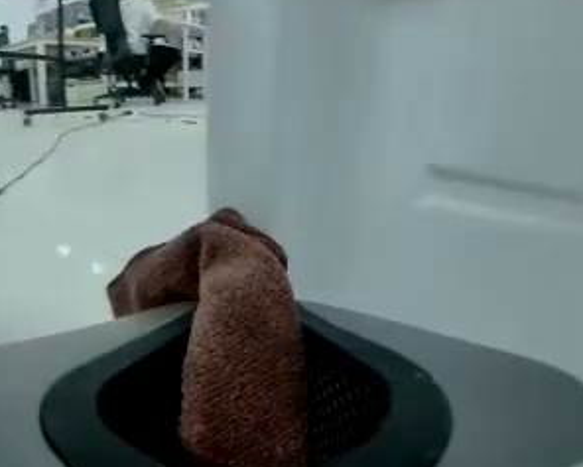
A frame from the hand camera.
**What's the as-the-crow-flies distance from the cloth at <241, 349> to the surface at <318, 373>? Answer in centimetres. Say it as you would aloud.**
Two centimetres

**What's the as-the-crow-flies distance from the surface at <229, 241> to the surface at <209, 375>? Answer in centimetres. Say it as you would aloud.**
Four centimetres

**What's the as-the-crow-flies distance from the surface at <194, 412> to the surface at <241, 322>? Answer in centimetres. Say it as you would aloud.**
Three centimetres

**Estimate depth: the cloth at <241, 349>. Answer in centimetres. Say it as you would aloud.**
Eight centimetres

